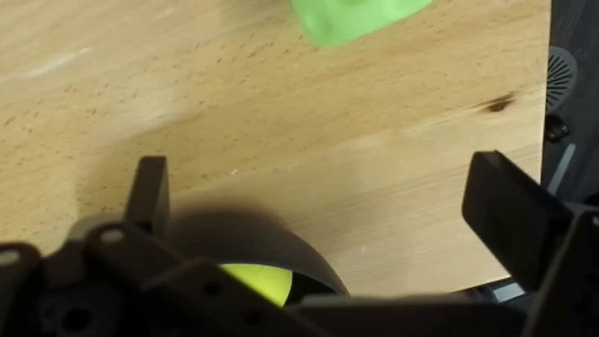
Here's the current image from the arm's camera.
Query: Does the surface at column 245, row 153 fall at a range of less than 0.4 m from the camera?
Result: Yes
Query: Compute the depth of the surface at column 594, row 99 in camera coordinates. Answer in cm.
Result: 144.9 cm
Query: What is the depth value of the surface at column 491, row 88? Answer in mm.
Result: 340 mm
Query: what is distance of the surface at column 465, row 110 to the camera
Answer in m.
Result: 0.346 m
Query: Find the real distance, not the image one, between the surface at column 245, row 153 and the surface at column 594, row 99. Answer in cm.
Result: 137.2 cm
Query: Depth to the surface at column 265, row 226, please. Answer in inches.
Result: 13.8 in
